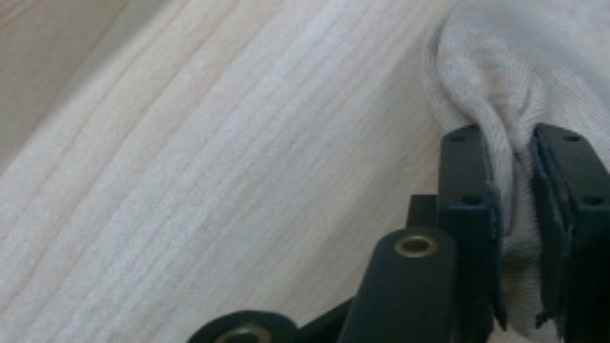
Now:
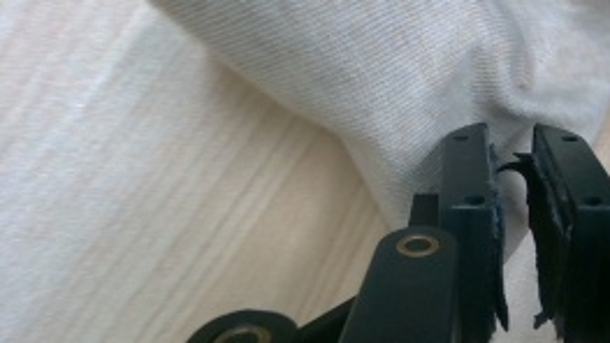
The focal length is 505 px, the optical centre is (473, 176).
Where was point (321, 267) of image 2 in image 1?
hidden
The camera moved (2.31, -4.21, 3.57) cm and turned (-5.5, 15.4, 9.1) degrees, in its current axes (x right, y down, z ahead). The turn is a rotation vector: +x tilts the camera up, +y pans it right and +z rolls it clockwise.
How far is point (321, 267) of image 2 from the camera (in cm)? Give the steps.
Same point in image 1: hidden, so can't triangulate
Estimated depth ≈ 10.8 cm
